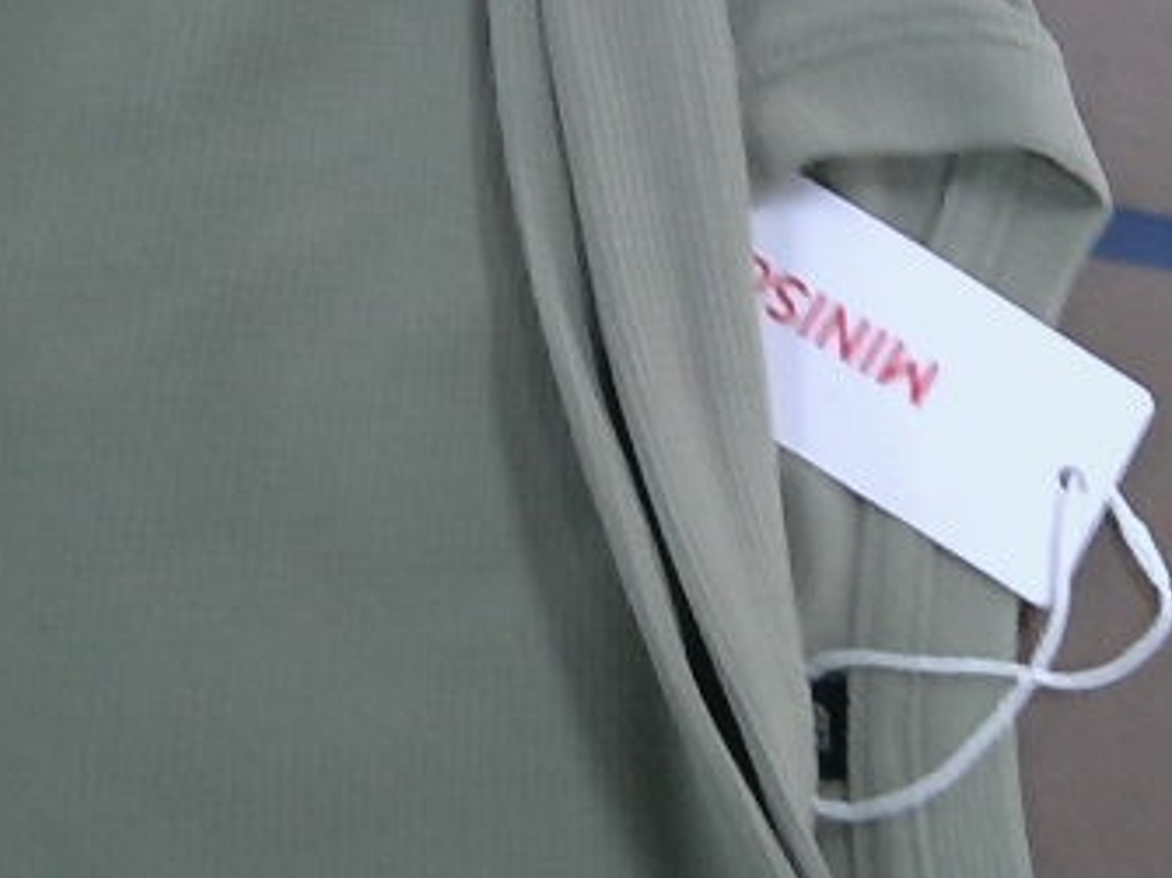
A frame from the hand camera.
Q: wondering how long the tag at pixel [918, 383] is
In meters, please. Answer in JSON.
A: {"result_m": 0.066}
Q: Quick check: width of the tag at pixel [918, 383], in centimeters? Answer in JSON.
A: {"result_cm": 3.9}
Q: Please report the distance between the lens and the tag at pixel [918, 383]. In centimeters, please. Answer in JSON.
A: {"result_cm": 25.4}
